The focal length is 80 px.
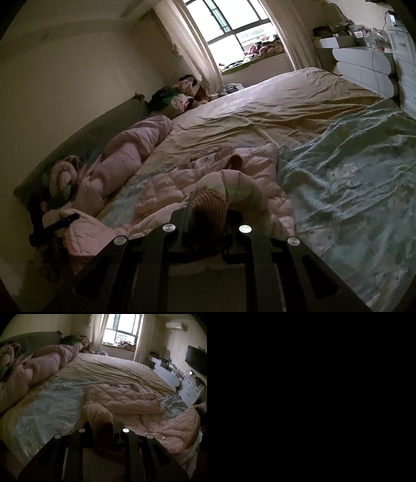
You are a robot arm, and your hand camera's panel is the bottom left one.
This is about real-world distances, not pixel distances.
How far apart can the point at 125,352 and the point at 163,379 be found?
1.58 metres

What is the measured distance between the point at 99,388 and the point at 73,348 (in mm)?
871

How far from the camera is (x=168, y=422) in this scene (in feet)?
1.09

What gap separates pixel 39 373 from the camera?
44.9 cm

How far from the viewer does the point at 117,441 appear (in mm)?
64

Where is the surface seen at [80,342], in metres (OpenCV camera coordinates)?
(-0.575, -1.368, 1.619)

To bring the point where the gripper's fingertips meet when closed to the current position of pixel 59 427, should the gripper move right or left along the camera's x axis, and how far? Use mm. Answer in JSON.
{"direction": "left", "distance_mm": 188}

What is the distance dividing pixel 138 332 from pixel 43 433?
3.85 meters

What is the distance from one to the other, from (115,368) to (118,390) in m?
0.60

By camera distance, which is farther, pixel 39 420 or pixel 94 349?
pixel 94 349

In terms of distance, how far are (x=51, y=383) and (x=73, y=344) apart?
1427mm

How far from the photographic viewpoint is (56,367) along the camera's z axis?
2.034 ft

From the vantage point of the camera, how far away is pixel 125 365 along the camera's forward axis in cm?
113.4

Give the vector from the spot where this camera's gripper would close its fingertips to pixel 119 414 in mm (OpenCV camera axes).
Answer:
(79, 48, 234)

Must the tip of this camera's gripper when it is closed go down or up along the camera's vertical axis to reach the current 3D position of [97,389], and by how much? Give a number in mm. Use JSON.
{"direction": "up", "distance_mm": 76}

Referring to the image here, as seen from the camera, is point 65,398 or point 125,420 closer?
point 125,420

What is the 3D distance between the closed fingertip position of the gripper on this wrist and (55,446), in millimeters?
92

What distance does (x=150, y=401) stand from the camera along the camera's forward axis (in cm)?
40.2

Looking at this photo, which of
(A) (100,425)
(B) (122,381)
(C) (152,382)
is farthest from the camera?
(C) (152,382)

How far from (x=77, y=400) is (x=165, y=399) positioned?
718 mm

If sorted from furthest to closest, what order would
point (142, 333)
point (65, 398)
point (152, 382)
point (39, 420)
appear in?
point (142, 333)
point (152, 382)
point (65, 398)
point (39, 420)

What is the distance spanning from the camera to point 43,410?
1.095 feet

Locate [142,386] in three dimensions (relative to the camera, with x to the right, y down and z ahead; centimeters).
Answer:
(36.8, -9.1, 68.2)

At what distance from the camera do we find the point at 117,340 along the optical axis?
2612mm

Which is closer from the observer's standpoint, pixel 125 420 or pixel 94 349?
pixel 125 420

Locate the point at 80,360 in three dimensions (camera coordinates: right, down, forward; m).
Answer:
(-0.332, -0.524, 1.055)

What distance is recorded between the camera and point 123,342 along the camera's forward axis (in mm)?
2333
